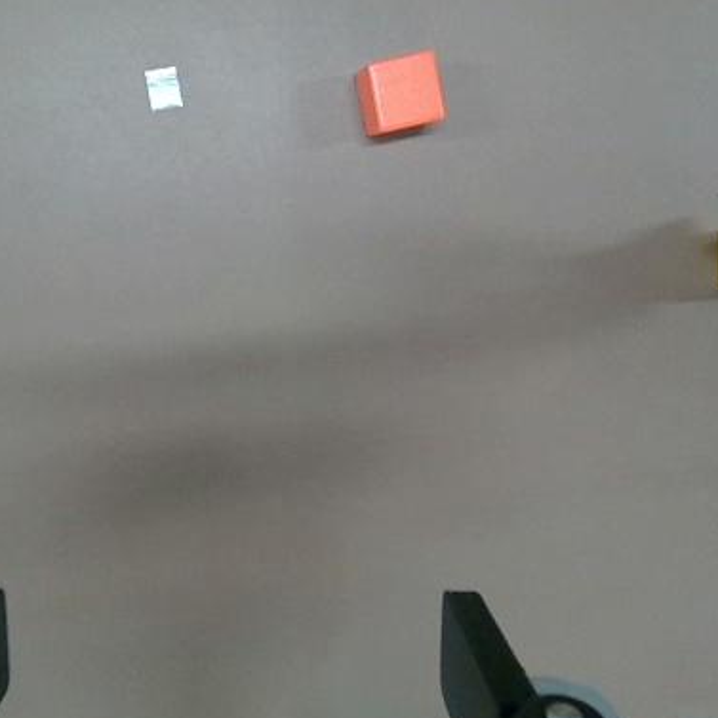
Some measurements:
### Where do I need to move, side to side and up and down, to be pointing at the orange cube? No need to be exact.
4 inches right / 8 inches up

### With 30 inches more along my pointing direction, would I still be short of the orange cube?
nope

